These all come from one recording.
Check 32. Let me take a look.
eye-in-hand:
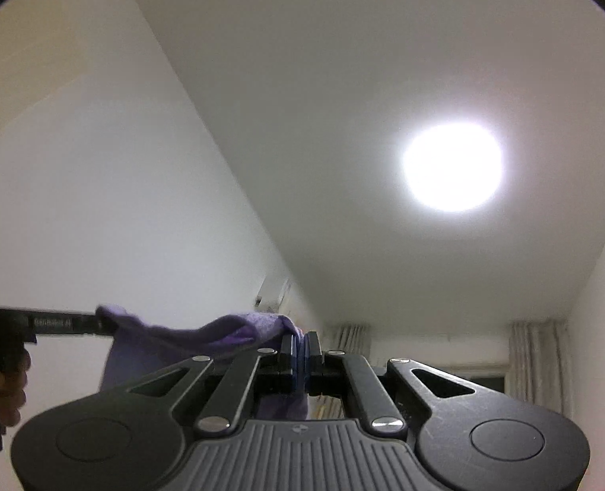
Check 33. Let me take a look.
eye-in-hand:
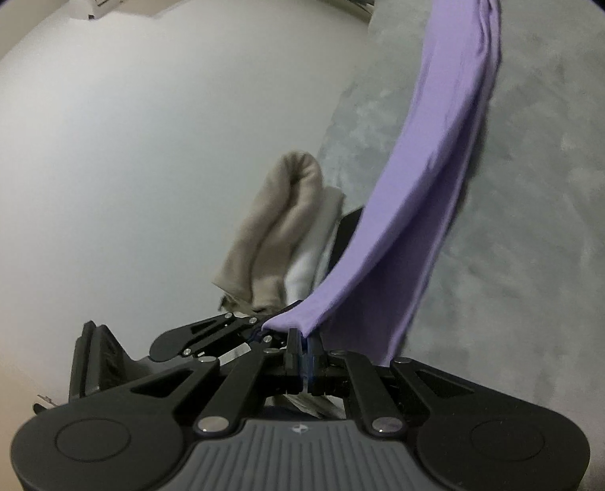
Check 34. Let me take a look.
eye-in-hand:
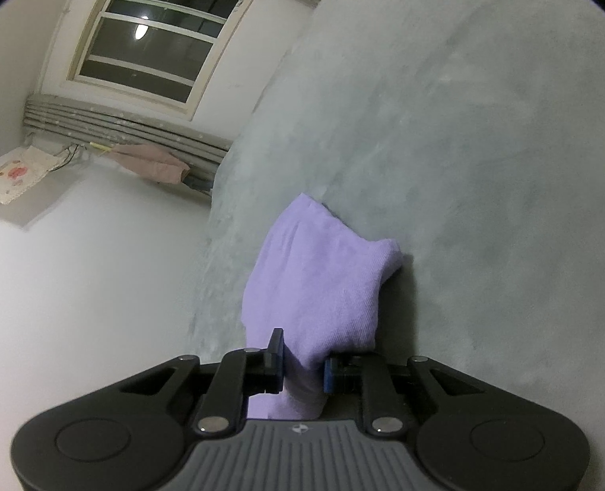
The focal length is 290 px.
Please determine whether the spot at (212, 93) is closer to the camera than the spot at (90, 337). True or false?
false
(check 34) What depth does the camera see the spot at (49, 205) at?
1.56 metres
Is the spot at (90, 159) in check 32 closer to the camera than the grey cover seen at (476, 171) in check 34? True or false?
false
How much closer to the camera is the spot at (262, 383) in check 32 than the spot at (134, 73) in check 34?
2.00 metres
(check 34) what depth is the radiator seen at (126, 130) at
2.13 metres
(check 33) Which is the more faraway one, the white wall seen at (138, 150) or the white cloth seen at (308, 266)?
the white wall
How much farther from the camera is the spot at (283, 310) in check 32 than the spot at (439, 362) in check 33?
2.02 metres
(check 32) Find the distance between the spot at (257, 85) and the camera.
1.49 metres
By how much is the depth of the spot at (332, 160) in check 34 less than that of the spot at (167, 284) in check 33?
0.69 metres
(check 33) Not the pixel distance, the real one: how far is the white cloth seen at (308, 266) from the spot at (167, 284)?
0.84 metres
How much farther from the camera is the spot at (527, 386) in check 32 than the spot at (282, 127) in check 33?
0.56 metres
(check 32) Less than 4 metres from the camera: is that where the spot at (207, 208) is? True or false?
true
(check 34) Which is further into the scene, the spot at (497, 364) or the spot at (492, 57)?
the spot at (492, 57)
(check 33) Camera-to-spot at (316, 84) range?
1.56 metres
